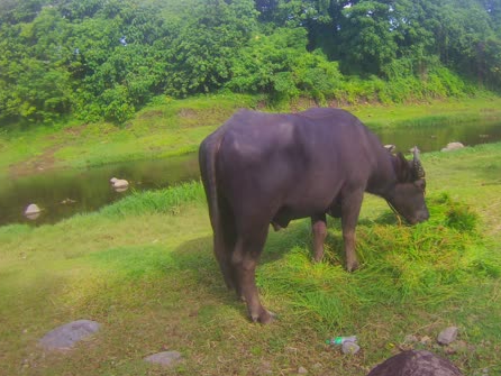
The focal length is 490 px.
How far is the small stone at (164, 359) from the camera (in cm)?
387.4
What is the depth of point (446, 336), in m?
3.932
